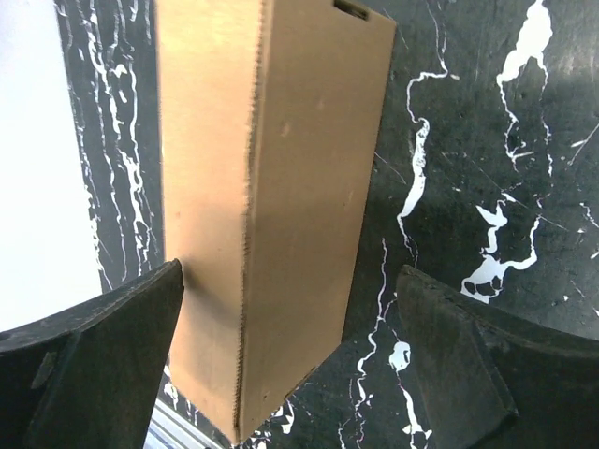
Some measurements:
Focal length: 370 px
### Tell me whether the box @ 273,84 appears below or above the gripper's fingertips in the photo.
above

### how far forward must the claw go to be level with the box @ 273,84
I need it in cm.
2.1 cm

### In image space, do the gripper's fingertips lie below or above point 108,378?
above

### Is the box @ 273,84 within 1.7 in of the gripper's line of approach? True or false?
false

